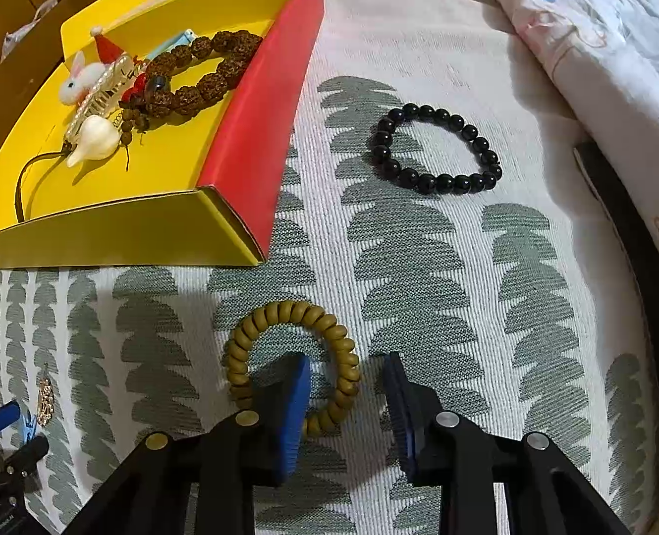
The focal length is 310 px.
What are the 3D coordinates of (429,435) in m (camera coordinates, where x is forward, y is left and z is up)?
(0.069, -0.026, -0.044)

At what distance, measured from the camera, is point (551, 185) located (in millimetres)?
148

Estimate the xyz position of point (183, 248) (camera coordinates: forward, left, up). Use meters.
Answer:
(0.111, 0.057, 0.008)

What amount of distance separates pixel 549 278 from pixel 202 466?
16.3 cm

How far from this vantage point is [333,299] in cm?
12.5

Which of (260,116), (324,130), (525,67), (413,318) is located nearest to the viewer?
(260,116)

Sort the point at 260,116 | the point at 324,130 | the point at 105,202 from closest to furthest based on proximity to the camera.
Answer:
the point at 105,202, the point at 260,116, the point at 324,130

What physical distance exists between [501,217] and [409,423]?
4.41 inches

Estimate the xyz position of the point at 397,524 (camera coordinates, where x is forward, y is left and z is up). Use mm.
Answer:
(97, -28, -113)

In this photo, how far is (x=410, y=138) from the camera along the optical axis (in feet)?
0.492

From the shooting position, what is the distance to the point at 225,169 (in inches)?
3.10

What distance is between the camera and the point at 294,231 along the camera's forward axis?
133 millimetres

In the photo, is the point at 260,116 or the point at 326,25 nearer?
the point at 260,116

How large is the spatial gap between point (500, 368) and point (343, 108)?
0.513 ft

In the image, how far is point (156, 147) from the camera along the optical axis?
158 mm

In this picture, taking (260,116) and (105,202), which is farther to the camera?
(260,116)

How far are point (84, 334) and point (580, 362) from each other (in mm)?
282

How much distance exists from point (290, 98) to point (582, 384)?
0.213 metres

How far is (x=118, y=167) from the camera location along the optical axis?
0.158m

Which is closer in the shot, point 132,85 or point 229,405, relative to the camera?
point 229,405

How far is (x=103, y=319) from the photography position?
137mm

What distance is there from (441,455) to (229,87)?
20.8 centimetres

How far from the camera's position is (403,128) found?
152 millimetres
